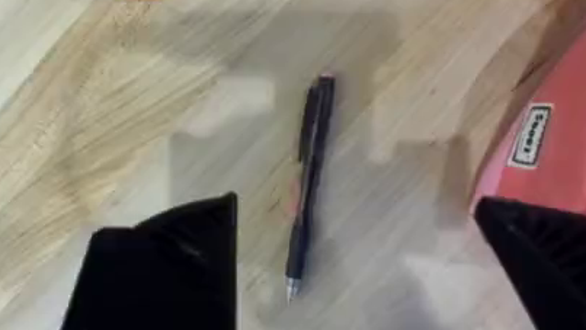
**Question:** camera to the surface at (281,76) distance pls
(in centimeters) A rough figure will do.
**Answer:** 33 centimeters

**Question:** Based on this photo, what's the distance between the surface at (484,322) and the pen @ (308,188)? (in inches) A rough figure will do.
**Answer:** 6 inches

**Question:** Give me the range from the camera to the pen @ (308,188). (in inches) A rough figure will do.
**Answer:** 13 inches

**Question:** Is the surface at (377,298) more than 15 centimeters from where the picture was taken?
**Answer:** Yes

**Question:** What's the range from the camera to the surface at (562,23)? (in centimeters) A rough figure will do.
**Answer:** 34 centimeters

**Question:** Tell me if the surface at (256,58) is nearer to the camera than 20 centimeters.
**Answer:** No

